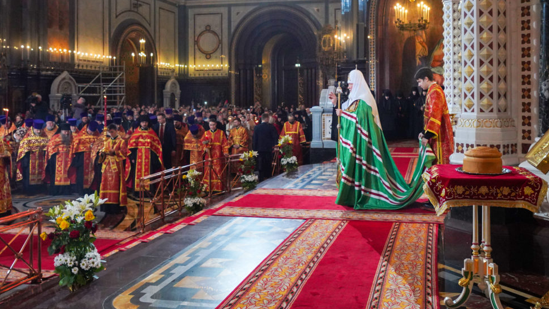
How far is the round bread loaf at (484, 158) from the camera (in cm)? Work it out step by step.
Edges: (462, 161), (502, 161)
Actual size ≈ 30.6 cm
Size in pixels = 502 − 462 = 40 px
Focal length ≈ 520 px
Distance from the camera = focal length × actual size ÷ size in pixels = 520 × 30.6 ÷ 40 = 397.8 cm
